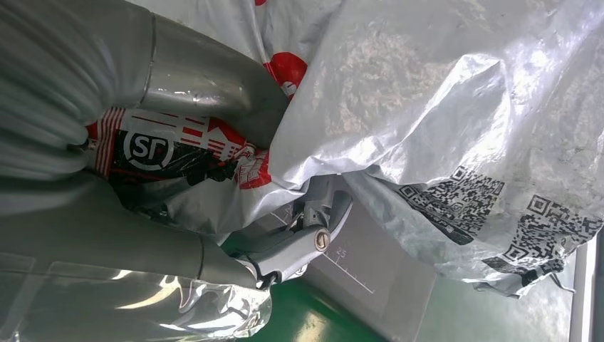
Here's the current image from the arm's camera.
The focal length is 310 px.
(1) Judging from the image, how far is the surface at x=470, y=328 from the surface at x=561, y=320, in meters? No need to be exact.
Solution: 0.20 m
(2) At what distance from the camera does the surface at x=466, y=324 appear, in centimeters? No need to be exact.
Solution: 27 cm
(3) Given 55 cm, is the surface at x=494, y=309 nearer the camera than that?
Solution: Yes
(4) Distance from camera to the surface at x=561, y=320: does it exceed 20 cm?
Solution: Yes
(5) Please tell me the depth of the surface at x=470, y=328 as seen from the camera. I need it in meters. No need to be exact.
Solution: 0.27 m
